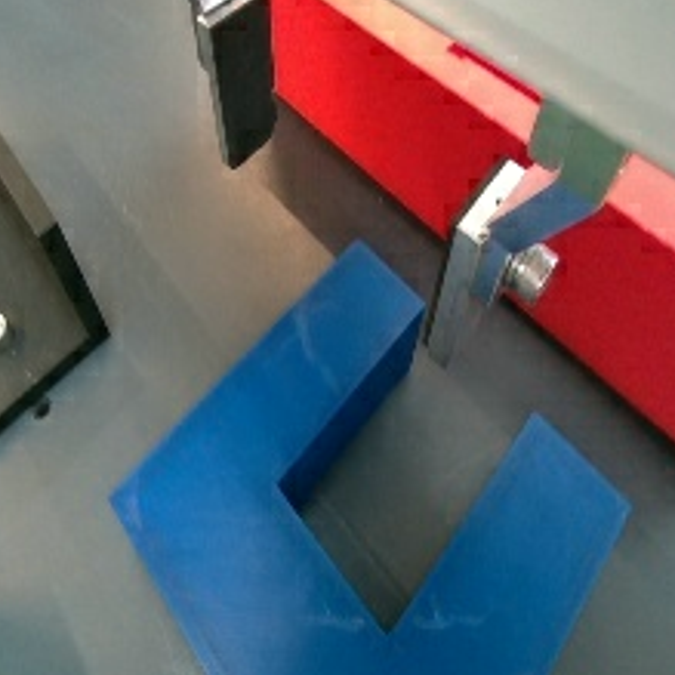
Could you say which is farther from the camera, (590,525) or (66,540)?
(66,540)

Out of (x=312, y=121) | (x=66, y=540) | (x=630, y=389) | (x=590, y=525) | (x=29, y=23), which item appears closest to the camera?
(x=590, y=525)

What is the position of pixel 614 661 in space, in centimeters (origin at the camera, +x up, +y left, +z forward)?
(-7.0, -8.0, 14.3)

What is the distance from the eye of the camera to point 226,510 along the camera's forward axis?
0.13 metres

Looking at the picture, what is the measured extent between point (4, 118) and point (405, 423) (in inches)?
9.06

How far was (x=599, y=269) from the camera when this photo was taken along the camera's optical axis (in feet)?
0.52

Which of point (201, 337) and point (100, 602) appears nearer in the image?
point (100, 602)

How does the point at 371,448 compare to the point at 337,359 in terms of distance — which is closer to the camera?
the point at 337,359

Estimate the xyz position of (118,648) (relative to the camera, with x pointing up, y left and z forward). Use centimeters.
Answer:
(-6.9, 6.4, 13.8)

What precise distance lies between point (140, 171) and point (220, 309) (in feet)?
0.25

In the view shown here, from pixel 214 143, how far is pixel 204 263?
57 mm

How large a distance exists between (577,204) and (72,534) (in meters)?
0.16

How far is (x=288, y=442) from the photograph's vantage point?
5.32 inches

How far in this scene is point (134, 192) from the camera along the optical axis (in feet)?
0.70

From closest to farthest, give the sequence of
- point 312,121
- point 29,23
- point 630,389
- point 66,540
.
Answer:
point 66,540
point 630,389
point 312,121
point 29,23

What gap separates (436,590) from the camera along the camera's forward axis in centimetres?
12.1

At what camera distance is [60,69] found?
25.2cm

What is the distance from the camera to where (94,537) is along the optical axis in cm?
15.1

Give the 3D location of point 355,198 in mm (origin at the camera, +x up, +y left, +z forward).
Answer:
(47, -8, 216)

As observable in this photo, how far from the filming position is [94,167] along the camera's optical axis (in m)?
0.22

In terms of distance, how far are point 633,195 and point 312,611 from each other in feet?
0.42

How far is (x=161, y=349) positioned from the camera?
181mm

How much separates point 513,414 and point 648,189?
68 millimetres
